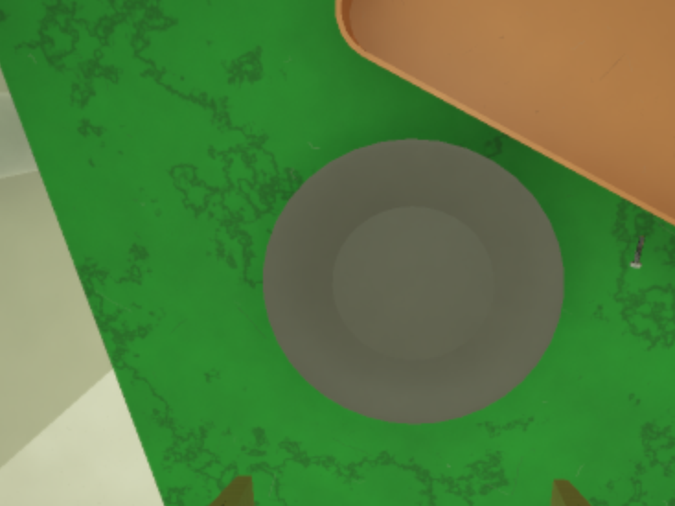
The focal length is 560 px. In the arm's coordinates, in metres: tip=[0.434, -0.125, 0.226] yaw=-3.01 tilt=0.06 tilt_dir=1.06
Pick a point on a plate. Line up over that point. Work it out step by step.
Plate: pixel (412, 282)
Going straight down, the gripper lands at: (414, 298)
Offset right in the picture ≈ -0.002 m
Offset up in the picture ≈ 0.009 m
Picture right, in the arm's axes = (cos(yaw), sin(yaw)) = (cos(-3.01), sin(-3.01)) = (-0.991, -0.131)
Picture up, in the arm's axes = (-sin(yaw), cos(yaw)) = (0.131, -0.991)
Move = offset right · picture right + offset up · picture up = -0.002 · (-0.991, -0.131) + 0.009 · (0.131, -0.991) = (0.003, -0.009) m
New position = tip + move = (0.434, -0.125) + (0.003, -0.009) = (0.437, -0.134) m
Length of the move = √(0.003² + (-0.009)²) = 0.009 m
Lined up before moving (within 0.02 m)? 0.009 < 0.02, so yes
